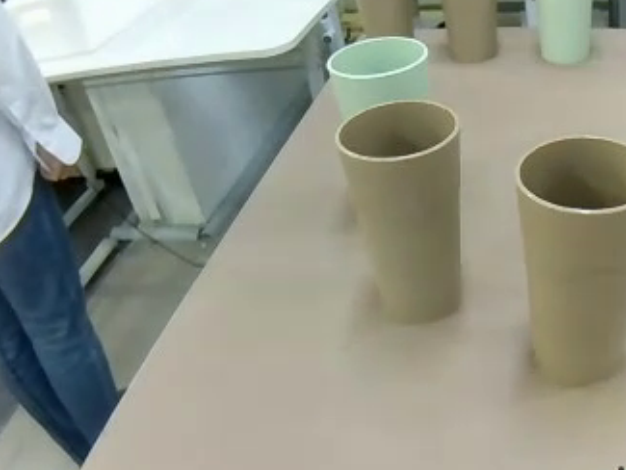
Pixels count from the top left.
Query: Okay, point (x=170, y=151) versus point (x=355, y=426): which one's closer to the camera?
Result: point (x=355, y=426)
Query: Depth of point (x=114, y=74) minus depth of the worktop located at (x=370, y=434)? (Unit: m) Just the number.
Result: 0.878
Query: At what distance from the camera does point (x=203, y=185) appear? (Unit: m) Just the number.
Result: 2.403
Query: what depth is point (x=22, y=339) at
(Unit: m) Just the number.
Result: 1.349
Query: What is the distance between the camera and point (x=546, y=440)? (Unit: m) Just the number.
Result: 0.439
